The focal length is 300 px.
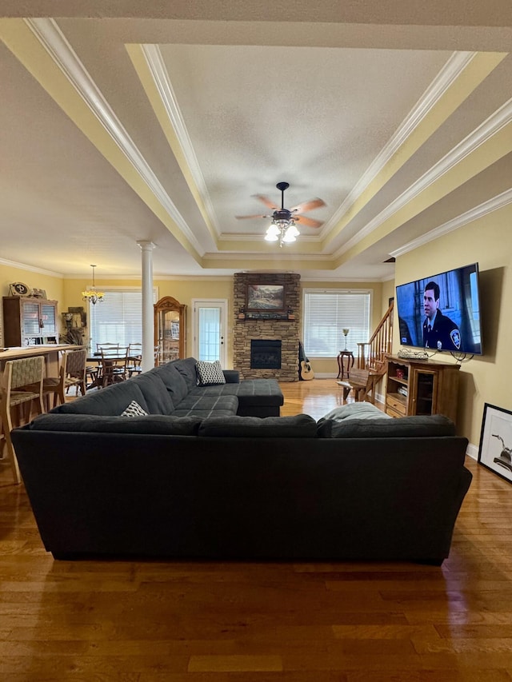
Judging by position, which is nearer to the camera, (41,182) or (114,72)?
(114,72)

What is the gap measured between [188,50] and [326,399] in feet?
16.8

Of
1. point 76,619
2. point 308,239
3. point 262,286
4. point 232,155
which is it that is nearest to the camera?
point 76,619

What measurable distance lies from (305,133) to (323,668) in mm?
3518

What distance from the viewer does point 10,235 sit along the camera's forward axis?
4.20 metres

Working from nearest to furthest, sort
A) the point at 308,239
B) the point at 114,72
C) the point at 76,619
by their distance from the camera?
1. the point at 76,619
2. the point at 114,72
3. the point at 308,239

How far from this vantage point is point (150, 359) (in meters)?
4.48

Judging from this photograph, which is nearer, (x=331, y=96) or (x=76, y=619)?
(x=76, y=619)

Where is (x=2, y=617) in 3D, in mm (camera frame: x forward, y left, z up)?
(1426, 1185, -1295)

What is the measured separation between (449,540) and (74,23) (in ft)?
10.8

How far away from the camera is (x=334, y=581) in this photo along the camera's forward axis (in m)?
1.64

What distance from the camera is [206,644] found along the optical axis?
4.30 feet

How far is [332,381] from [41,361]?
19.6 feet

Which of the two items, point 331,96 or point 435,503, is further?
point 331,96

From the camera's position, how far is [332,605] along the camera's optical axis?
1.50 m

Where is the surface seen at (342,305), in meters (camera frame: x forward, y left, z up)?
(7.87, -2.22, 0.91)

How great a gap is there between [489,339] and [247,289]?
199 inches

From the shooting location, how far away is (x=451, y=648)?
1.31 meters

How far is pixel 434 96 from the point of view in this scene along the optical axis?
2176 mm

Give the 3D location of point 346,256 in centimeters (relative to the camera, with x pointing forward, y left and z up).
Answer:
(561, -167, 156)

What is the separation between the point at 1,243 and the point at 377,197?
5.36m

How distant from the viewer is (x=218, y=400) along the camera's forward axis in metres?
3.71

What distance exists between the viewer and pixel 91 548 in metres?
1.74
